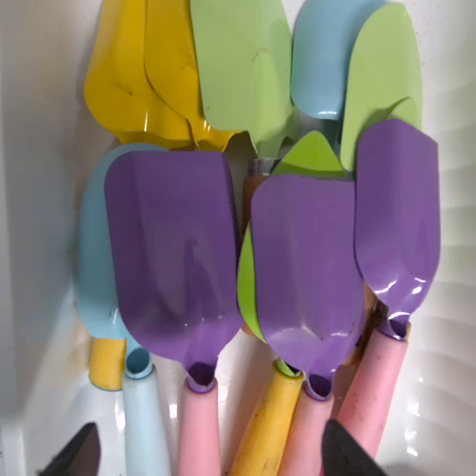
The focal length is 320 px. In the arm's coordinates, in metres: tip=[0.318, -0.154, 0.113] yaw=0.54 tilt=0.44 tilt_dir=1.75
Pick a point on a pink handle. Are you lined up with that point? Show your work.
Pink handle: at (198, 443)
Spot straight below the gripper: (190, 369)
Gap right in the image ≈ 0.004 m
Gap up in the image ≈ -0.036 m
Image right, in the arm's axes = (cos(yaw), sin(yaw)) = (cos(0.54), sin(0.54)) = (0.858, 0.514)
Image up, in the arm's axes = (-sin(yaw), cos(yaw)) = (-0.514, 0.858)
Move = gap right × image right + gap up × image up = 0.004 × (0.858, 0.514) + (-0.036) × (-0.514, 0.858) = (0.022, -0.029) m
Goal = tip + move = (0.318, -0.154) + (0.022, -0.029) = (0.340, -0.183) m
Distance to move = √(0.022² + (-0.029)²) = 0.036 m
Lined up (within 0.02 m)? 0.036 ≥ 0.02, so no
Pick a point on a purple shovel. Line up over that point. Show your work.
Purple shovel: at (310, 301)
Spot straight below the gripper: (190, 369)
Gap right in the image ≈ 0.054 m
Gap up in the image ≈ 0.030 m
Image right, in the arm's axes = (cos(yaw), sin(yaw)) = (cos(0.54), sin(0.54)) = (0.858, 0.514)
Image up, in the arm's axes = (-sin(yaw), cos(yaw)) = (-0.514, 0.858)
Move = gap right × image right + gap up × image up = 0.054 × (0.858, 0.514) + 0.030 × (-0.514, 0.858) = (0.031, 0.053) m
Goal = tip + move = (0.318, -0.154) + (0.031, 0.053) = (0.349, -0.101) m
Distance to move = √(0.031² + 0.053²) = 0.061 m
Already lined up (within 0.02 m)? 0.061 ≥ 0.02, so no
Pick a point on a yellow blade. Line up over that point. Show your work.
Yellow blade: at (126, 106)
Spot straight below the gripper: (190, 369)
Gap right in the image ≈ -0.027 m
Gap up in the image ≈ 0.113 m
Image right, in the arm's axes = (cos(yaw), sin(yaw)) = (cos(0.54), sin(0.54)) = (0.858, 0.514)
Image up, in the arm's axes = (-sin(yaw), cos(yaw)) = (-0.514, 0.858)
Move = gap right × image right + gap up × image up = -0.027 × (0.858, 0.514) + 0.113 × (-0.514, 0.858) = (-0.081, 0.083) m
Goal = tip + move = (0.318, -0.154) + (-0.081, 0.083) = (0.237, -0.071) m
Distance to move = √((-0.081)² + 0.083²) = 0.116 m
Already lined up (within 0.02 m)? 0.116 ≥ 0.02, so no
